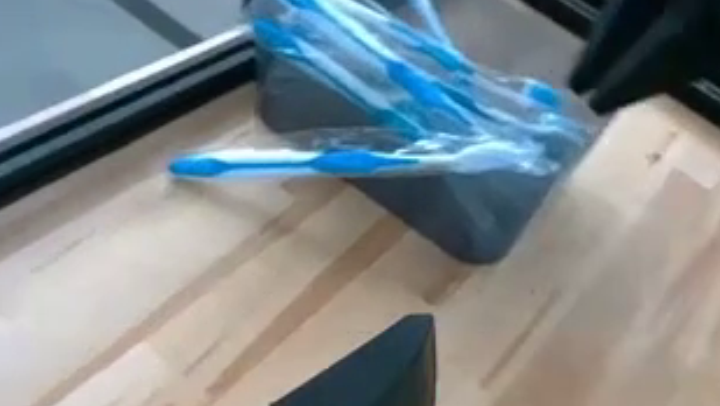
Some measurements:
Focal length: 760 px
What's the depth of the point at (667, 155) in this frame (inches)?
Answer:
21.7 in.
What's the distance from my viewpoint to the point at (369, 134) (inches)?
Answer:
16.8 in.
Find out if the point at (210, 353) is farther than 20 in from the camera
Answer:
No.
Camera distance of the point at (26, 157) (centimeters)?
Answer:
39.8 cm.
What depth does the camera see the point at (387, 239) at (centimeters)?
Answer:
43.1 cm.
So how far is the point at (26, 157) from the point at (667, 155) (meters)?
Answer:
0.420 m.
